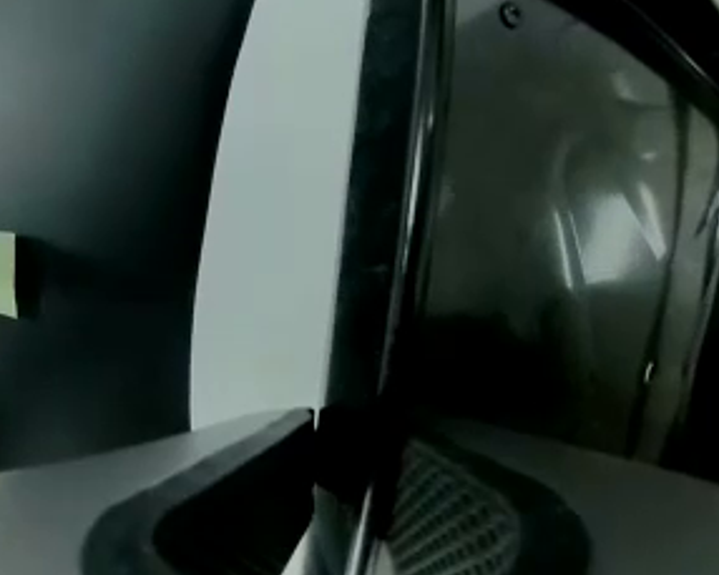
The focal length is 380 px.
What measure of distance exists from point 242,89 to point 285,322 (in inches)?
11.34

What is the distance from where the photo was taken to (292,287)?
45.9 cm

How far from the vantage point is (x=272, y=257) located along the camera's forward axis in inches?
17.59

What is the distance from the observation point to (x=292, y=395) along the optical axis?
0.503m

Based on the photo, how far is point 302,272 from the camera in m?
0.455

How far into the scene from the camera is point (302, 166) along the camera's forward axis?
0.421 meters

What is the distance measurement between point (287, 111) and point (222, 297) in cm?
23.9

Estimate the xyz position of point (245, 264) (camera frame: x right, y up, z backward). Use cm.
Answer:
(-13.8, 2.5, -44.4)

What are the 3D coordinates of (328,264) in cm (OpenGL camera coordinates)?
(-3.8, 2.7, -45.7)

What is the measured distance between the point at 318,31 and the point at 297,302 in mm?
328

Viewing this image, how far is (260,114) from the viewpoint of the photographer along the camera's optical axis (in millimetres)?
394

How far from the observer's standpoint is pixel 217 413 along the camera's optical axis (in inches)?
19.47

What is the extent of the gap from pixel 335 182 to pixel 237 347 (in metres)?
0.244

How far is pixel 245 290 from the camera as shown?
1.484 feet

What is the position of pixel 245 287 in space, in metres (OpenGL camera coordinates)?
(-0.139, -0.002, -0.452)

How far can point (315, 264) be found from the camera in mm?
455
